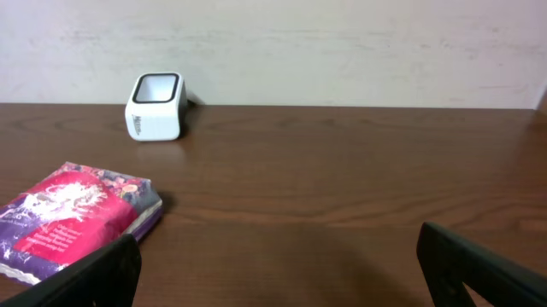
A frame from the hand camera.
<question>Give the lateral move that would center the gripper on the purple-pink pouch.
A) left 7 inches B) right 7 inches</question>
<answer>A</answer>
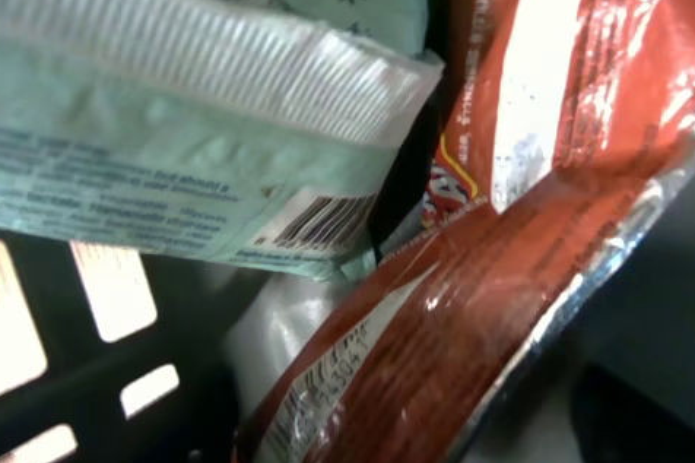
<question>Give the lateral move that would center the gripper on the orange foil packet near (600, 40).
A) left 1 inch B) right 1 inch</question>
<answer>B</answer>
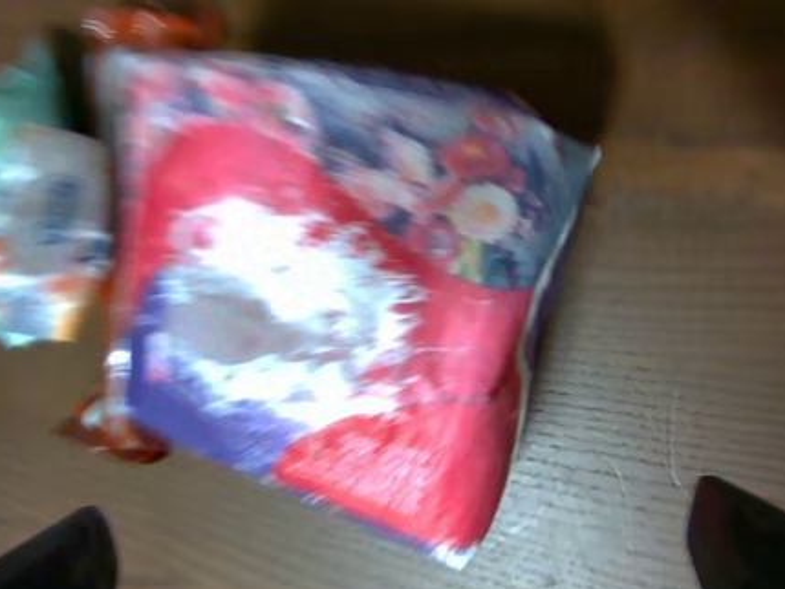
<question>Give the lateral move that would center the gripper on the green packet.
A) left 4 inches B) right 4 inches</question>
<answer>A</answer>
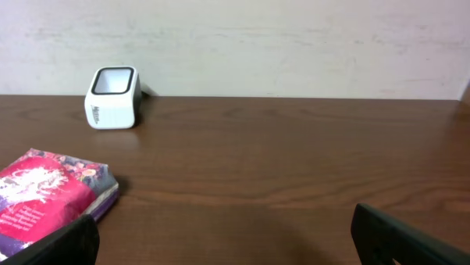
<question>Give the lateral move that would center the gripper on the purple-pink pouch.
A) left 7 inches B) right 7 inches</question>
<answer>A</answer>
